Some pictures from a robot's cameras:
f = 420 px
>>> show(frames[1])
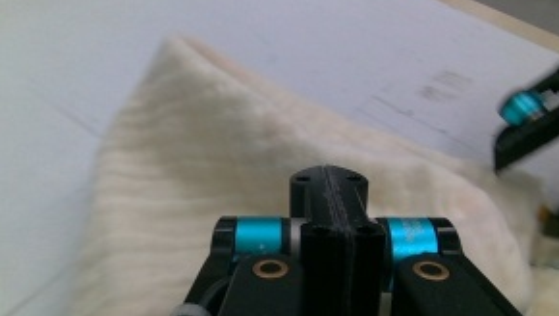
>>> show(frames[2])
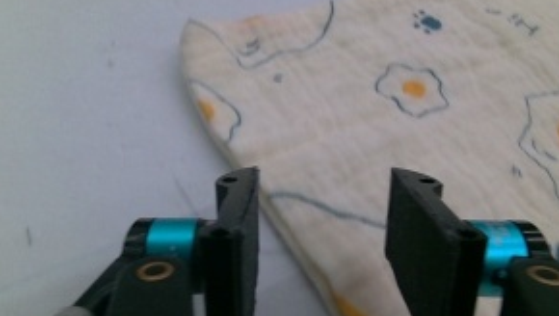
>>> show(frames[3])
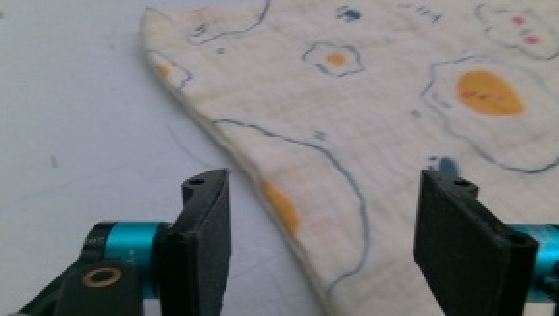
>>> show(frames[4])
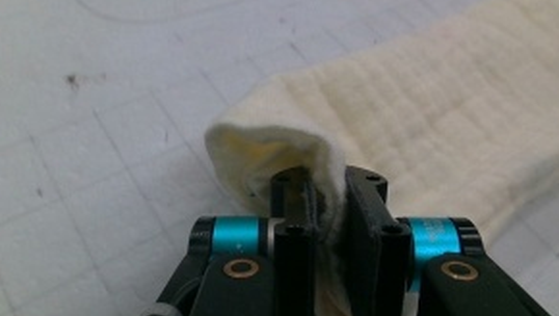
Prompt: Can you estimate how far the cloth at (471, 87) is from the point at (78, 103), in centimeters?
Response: 13

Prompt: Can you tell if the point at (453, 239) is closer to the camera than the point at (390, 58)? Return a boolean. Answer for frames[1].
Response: True

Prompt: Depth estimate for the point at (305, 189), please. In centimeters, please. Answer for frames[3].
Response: 16

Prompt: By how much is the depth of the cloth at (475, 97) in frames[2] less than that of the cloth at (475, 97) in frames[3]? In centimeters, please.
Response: 4

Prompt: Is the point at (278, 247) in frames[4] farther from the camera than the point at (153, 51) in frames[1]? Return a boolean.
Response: False

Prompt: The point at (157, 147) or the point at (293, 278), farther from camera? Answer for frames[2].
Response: point at (157, 147)

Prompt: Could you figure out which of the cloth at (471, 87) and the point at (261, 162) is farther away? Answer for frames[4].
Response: cloth at (471, 87)

